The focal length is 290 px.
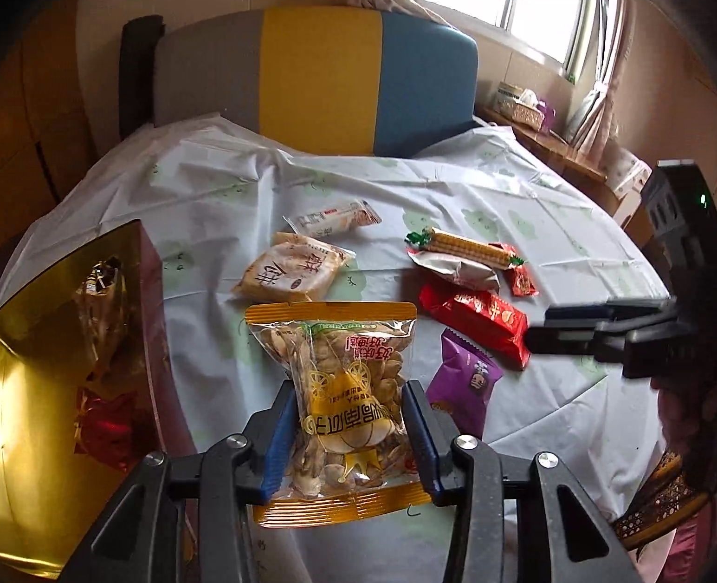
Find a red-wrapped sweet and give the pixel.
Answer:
(104,427)

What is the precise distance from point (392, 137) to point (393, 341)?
0.934 m

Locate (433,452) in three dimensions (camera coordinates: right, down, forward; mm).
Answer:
(21, 44, 69)

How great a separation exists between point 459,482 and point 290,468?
0.194 ft

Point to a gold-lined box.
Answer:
(36, 404)

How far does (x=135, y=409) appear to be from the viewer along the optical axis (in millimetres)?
125

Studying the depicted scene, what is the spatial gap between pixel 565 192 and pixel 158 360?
0.843m

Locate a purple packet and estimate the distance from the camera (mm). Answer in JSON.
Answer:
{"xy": [463, 383], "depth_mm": 148}

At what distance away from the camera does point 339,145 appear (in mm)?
856

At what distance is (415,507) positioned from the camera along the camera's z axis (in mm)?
131

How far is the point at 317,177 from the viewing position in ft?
1.128

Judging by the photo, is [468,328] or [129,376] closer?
[129,376]

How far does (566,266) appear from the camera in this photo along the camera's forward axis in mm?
329

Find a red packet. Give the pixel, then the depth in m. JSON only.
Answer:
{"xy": [480, 319], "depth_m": 0.222}

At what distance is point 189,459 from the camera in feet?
0.202

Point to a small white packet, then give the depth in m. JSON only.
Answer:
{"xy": [334, 216], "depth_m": 0.274}

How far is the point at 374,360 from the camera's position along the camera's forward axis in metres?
0.112

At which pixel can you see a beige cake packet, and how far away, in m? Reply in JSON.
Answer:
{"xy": [290, 272], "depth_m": 0.207}

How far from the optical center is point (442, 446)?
0.228 ft

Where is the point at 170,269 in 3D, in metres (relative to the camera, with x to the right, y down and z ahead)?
(-0.179, -0.024, 0.230)

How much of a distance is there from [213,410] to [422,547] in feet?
0.509

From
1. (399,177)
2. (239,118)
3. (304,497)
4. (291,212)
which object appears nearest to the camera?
(304,497)

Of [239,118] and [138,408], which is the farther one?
[239,118]
